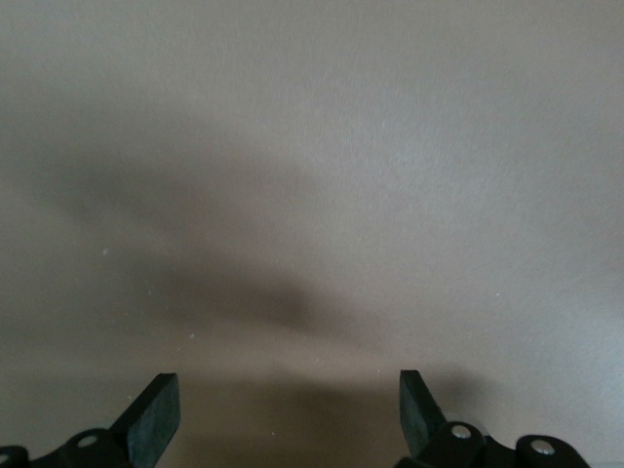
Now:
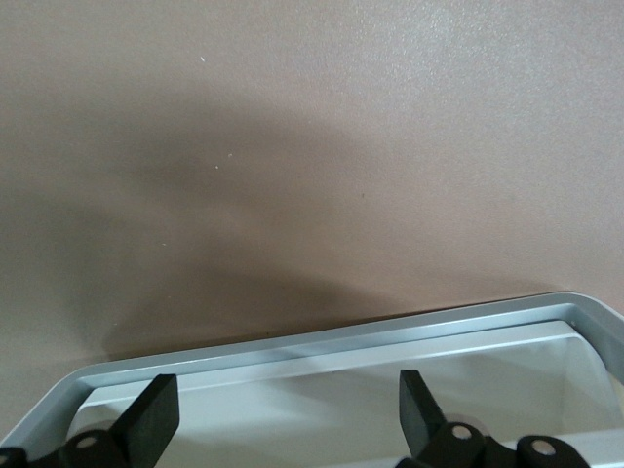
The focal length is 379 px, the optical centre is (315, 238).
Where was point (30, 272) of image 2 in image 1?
out of view
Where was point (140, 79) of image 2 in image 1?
[223, 443]
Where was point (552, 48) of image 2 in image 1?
hidden
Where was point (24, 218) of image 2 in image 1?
out of view
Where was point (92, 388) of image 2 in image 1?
out of view
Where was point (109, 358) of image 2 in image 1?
out of view
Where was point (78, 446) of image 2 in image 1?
on the gripper
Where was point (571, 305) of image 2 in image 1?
out of view
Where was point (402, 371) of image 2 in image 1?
on the gripper
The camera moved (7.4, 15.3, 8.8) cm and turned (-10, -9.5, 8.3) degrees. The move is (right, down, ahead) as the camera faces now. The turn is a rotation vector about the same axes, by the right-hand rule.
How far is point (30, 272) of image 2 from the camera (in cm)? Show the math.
Match in image 1: out of view, so can't triangulate
Depth ≈ 19.9 cm
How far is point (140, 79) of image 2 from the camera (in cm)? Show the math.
Match in image 1: (223, 443)
Lens distortion: small
With the camera's turn undone = (223, 443) rotated by (10, 9.5, -8.3) degrees = (315, 367)
Parallax in y = 367 - 79 = 288 px
Pixels from centre = 367 - 238 = 129 px
Depth = (focal length · move down - pixels from centre · move ahead) / parallax = (379 · 15.3 - 129 · 8.8) / 288 = (5798.7 - 1135.2) / 288 = 4663.5 / 288 = 16.2 cm
